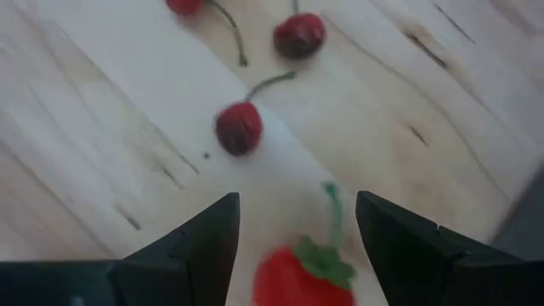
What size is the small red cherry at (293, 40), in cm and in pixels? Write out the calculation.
Actual span: about 2.4 cm
Edges: (277, 51), (322, 22)
Apparent span = sqrt((322 - 277)^2 + (51 - 22)^2) = 54 px
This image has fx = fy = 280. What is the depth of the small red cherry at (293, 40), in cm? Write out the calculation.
Distance from the camera = focal length * actual span / apparent span = 280 * 2.4 / 54 = 12.4 cm
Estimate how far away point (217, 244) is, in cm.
7.5
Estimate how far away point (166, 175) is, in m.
0.128
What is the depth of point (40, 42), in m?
0.128
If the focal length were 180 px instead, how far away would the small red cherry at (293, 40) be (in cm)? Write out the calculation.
Distance from the camera = focal length * actual span / apparent span = 180 * 2.4 / 54 = 8.0 cm
